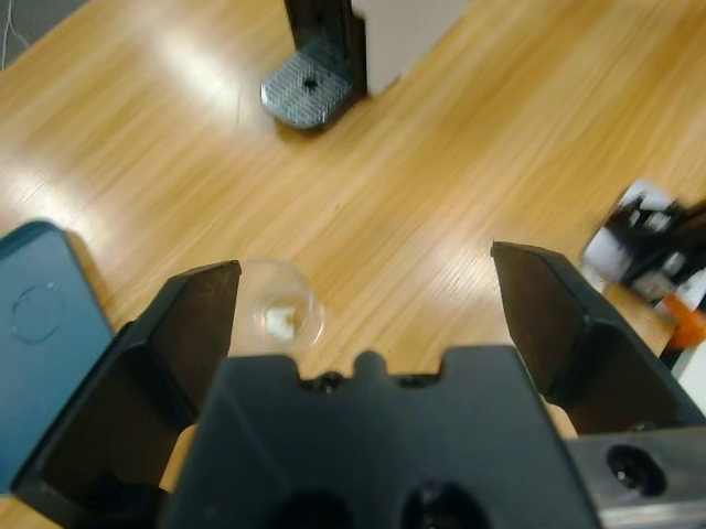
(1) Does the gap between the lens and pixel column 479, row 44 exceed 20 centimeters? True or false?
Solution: true
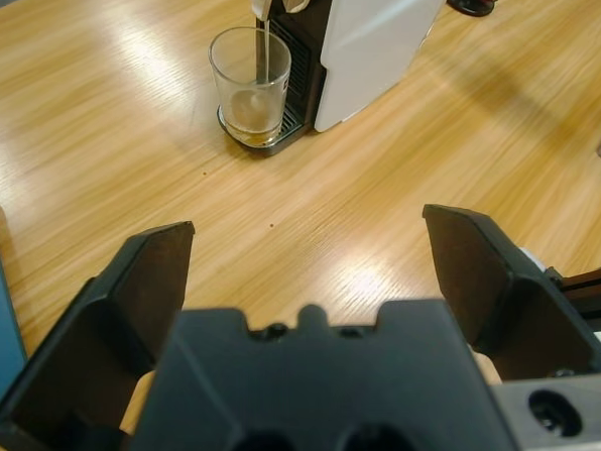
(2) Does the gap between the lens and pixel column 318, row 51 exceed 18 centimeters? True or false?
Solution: true
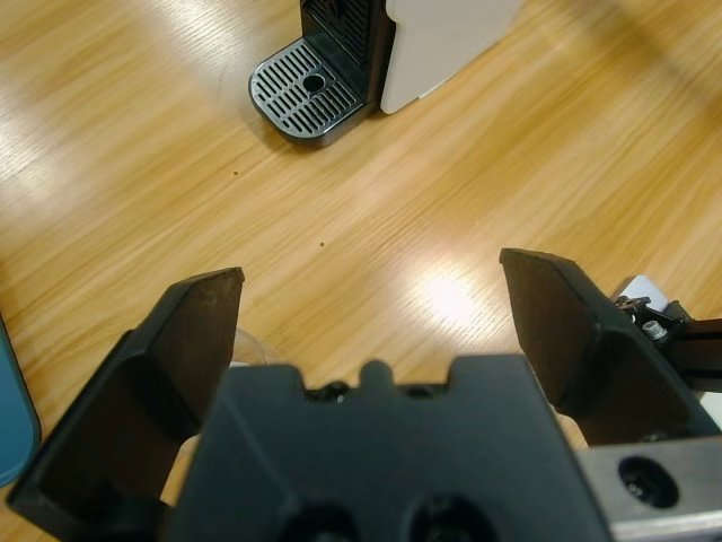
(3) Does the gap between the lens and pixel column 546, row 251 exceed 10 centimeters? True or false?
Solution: true
